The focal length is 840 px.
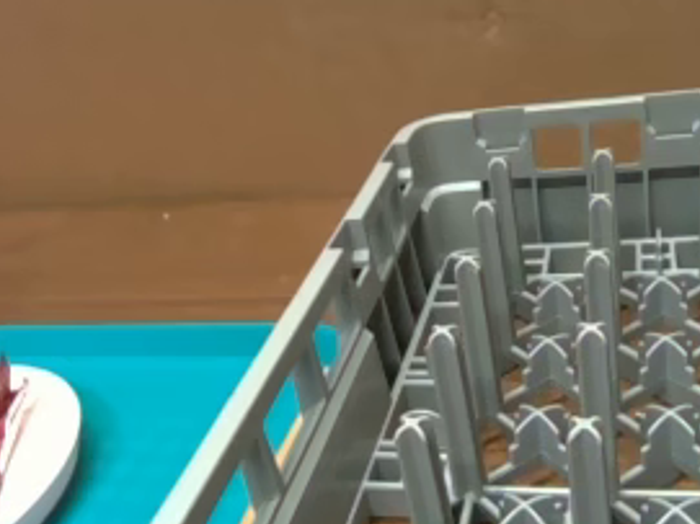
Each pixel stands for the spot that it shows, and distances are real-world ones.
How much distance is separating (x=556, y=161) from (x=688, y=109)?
0.076m

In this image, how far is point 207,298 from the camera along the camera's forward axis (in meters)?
0.571

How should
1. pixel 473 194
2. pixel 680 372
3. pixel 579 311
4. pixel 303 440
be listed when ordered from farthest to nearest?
pixel 473 194, pixel 579 311, pixel 680 372, pixel 303 440

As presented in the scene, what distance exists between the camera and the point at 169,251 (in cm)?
65.4

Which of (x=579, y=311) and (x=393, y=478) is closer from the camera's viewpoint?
(x=393, y=478)

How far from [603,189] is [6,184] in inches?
22.83

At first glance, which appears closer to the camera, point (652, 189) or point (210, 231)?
point (652, 189)

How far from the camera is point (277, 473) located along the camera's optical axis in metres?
0.280

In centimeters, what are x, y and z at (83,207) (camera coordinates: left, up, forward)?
(24.0, 4.8, 78.6)

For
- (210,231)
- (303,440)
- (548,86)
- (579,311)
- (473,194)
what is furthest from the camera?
(210,231)

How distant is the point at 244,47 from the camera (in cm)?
65.5

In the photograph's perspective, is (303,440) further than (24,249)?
No

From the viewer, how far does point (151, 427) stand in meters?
0.442

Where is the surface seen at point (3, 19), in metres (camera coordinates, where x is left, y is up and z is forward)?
(0.283, 0.199, 0.723)

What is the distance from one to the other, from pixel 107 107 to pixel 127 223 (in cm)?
9.8

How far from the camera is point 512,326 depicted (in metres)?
0.419

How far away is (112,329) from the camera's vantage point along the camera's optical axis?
0.521 meters

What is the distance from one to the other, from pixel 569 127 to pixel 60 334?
0.340m

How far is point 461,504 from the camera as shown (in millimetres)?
328

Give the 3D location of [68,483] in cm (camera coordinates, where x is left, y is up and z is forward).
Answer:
(13.6, -10.8, 41.3)

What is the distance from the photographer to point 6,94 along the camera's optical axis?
760 millimetres

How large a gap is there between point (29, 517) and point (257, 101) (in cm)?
38.8

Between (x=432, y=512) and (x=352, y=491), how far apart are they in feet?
0.257
